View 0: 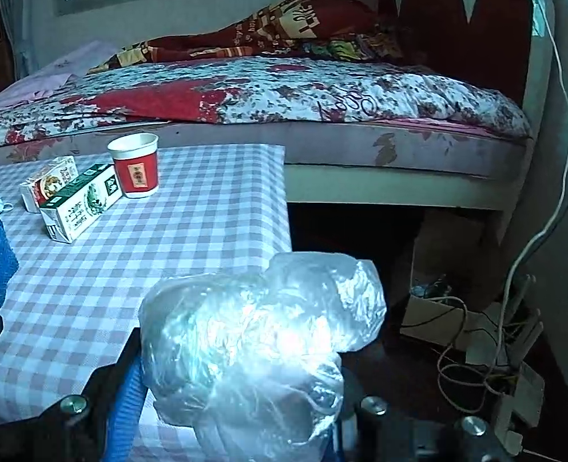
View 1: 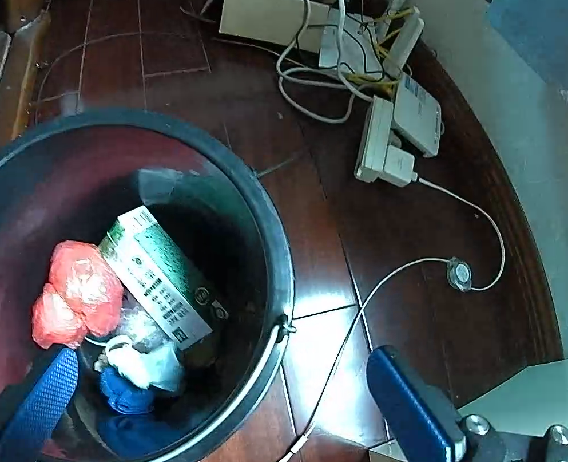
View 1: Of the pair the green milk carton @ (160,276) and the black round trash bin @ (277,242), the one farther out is the green milk carton.
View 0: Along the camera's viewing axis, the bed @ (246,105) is 690mm out.
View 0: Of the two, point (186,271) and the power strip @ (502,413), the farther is the power strip @ (502,413).
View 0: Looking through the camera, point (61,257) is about 357mm away.
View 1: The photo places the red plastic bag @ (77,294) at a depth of 268mm.
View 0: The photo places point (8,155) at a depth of 660mm.
